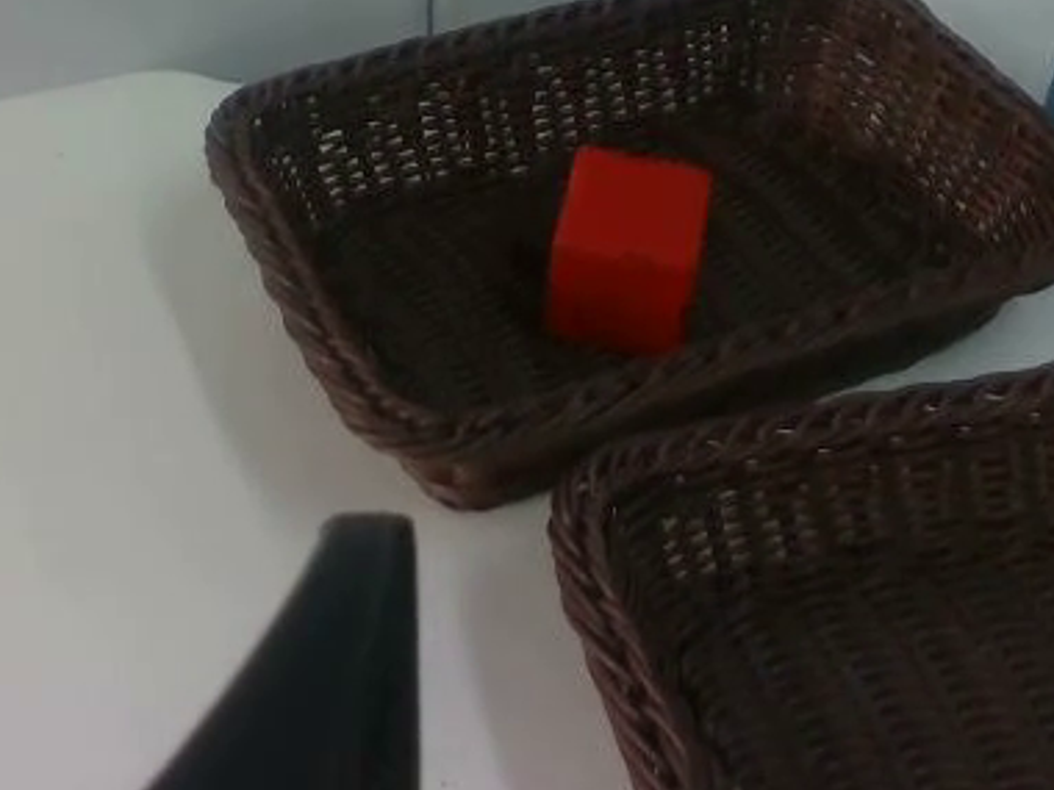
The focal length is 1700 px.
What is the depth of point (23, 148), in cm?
69.4
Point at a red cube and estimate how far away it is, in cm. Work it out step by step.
Location: (628, 239)
Endpoints: (607, 348), (644, 160)
Span in pixels = √((644 - 607)² + (348 - 160)²) = 192 px
Physical span ≈ 6.6 cm
Distance from the camera = focal length × physical span / span in pixels = 1700 × 6.6 / 192 = 58.4 cm
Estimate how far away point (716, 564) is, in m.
0.518
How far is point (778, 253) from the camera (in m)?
0.638
